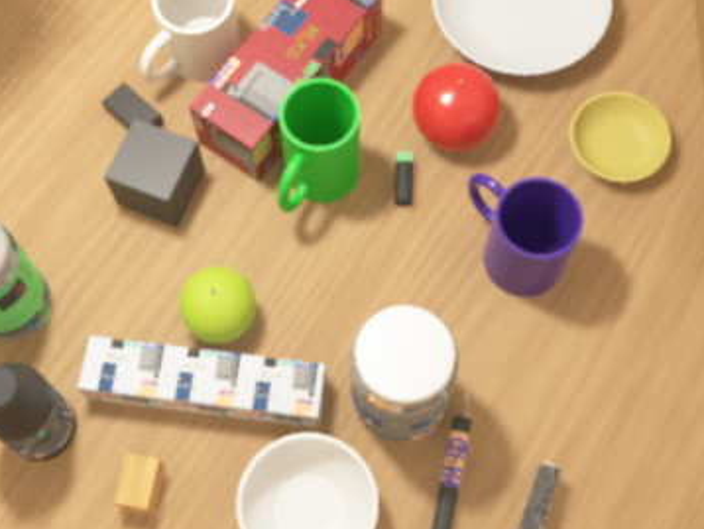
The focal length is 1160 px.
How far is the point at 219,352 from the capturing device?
0.94 m

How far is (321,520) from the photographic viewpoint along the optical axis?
0.93 metres

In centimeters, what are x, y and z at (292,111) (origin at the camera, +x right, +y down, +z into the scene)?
(-5.0, -12.8, 97.3)

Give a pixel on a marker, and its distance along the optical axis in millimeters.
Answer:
[449,484], 929 millimeters

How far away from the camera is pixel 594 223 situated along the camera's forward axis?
3.354 ft

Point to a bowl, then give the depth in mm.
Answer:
(620, 136), 1047 mm

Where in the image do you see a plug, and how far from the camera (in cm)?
(404, 179), 102.0 cm

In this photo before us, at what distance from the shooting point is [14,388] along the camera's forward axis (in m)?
0.84

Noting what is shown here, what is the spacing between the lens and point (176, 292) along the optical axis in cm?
100.2

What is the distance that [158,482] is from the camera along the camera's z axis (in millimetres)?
935

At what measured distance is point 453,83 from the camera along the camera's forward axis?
0.99m

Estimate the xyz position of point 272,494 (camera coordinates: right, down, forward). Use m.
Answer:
(-0.064, 0.184, 0.934)

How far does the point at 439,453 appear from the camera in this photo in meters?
0.95
